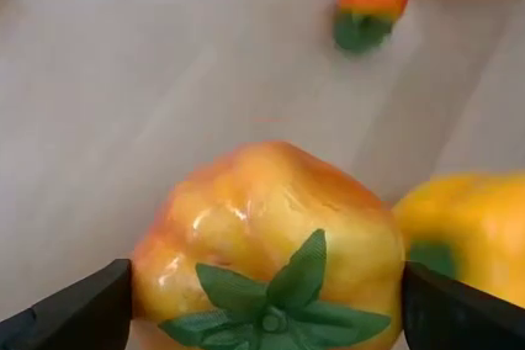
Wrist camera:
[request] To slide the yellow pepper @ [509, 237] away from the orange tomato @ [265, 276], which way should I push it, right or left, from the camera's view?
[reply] Right.
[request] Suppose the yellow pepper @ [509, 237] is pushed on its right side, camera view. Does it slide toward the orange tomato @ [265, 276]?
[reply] Yes.
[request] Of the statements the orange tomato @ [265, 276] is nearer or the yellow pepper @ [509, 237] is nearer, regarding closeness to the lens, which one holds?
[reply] The orange tomato is nearer.
